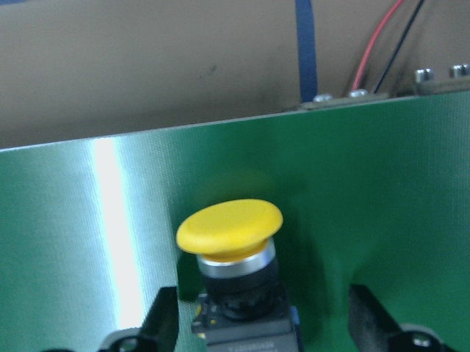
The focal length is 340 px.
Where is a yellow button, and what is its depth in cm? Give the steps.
Position in the image: (228, 231)
Opposite edges: (177, 244), (282, 218)
Size in the image = √((282 − 177)² + (244 − 218)²) = 108 px
Actual size ≈ 4.2 cm
Depth = focal length × actual size / size in the image = 340 × 4.2 / 108 = 13.2 cm
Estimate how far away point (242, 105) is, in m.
0.208
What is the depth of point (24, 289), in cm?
15.9
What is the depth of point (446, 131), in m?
0.137
